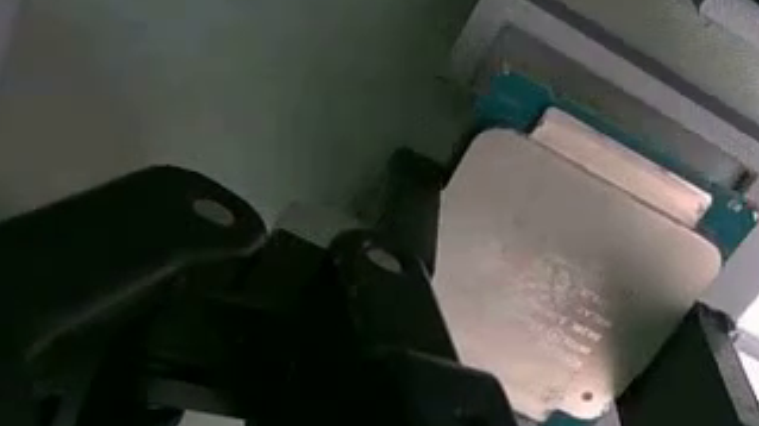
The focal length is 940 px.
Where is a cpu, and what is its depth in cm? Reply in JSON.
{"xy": [567, 255], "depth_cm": 14.0}
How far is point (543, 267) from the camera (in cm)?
14.1
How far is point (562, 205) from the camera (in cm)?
13.6
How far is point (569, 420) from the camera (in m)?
0.157
